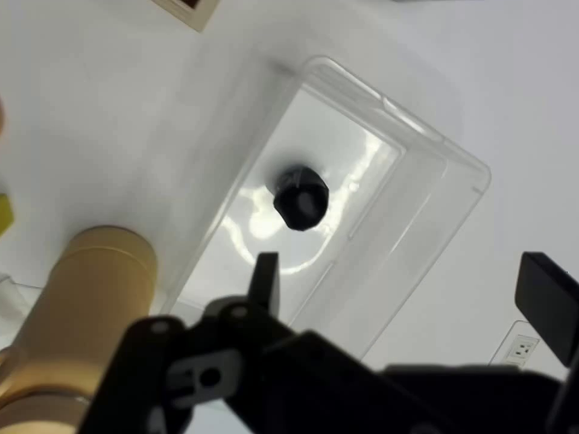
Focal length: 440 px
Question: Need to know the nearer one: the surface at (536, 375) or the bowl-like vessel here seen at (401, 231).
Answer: The surface at (536, 375) is nearer.

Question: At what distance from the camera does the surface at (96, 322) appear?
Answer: About 33.4 cm from the camera.

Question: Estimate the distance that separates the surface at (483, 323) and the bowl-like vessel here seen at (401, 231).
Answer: Straight line: 25.7 cm.

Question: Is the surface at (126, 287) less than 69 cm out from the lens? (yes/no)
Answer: yes

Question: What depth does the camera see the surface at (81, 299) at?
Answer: 35.1 cm.

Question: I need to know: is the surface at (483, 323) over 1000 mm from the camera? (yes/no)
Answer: no

